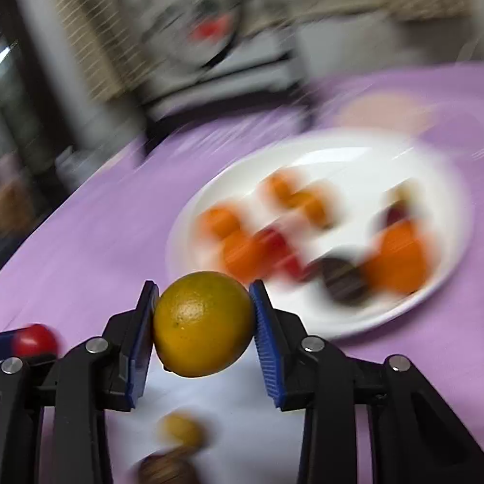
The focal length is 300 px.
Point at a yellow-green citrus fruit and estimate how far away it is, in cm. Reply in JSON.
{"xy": [204, 323], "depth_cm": 9.4}
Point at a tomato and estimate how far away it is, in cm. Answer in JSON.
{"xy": [36, 340], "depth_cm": 13.6}
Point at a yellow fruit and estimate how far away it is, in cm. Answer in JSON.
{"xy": [183, 429], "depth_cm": 13.9}
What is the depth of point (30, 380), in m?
0.065
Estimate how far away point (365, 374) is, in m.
0.071
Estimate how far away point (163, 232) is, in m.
0.349
